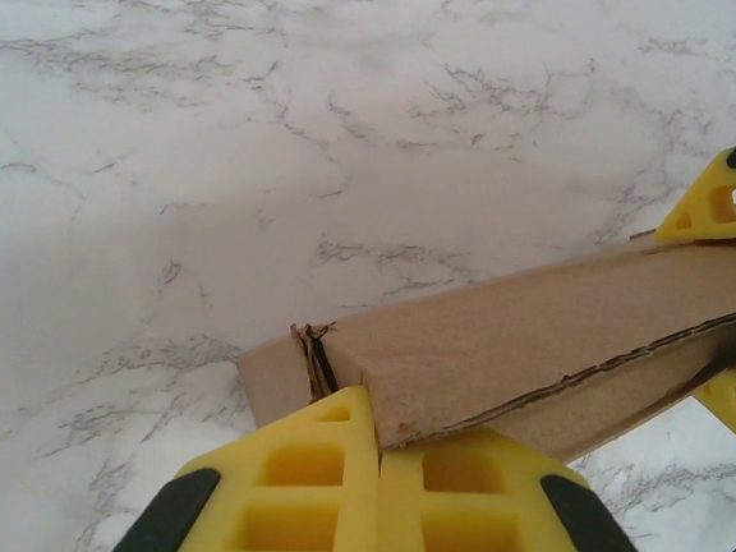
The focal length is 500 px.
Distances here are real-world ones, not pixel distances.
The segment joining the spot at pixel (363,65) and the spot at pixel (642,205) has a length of 24 centimeters.
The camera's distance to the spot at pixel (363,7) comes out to 37 centimeters.
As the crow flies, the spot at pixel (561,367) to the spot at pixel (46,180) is 28 centimeters.
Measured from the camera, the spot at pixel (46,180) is 27 centimeters away.
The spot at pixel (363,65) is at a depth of 35 centimeters.
